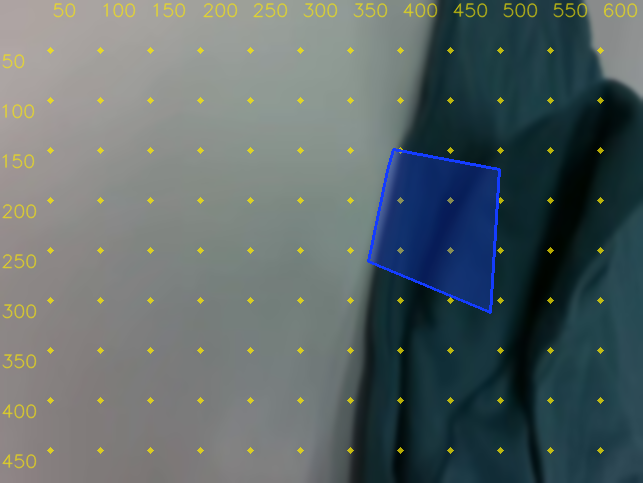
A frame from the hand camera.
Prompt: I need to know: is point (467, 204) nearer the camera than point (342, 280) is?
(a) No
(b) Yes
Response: a

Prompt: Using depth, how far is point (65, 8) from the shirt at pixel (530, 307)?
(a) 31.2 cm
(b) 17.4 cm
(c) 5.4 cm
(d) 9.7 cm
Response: b

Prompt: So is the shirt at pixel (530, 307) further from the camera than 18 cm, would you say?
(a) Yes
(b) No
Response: a

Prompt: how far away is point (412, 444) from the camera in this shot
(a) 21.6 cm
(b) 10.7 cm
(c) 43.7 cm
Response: a

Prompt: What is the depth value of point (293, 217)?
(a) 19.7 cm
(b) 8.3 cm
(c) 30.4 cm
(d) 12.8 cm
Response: a

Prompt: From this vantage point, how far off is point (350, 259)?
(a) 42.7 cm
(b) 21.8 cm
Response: b

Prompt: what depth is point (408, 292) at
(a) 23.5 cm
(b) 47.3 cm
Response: a

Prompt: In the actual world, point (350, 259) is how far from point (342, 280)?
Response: 0.8 cm

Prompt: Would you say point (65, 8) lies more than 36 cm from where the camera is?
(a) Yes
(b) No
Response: b

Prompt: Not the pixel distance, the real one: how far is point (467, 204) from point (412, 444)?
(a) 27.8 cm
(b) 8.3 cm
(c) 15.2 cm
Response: b

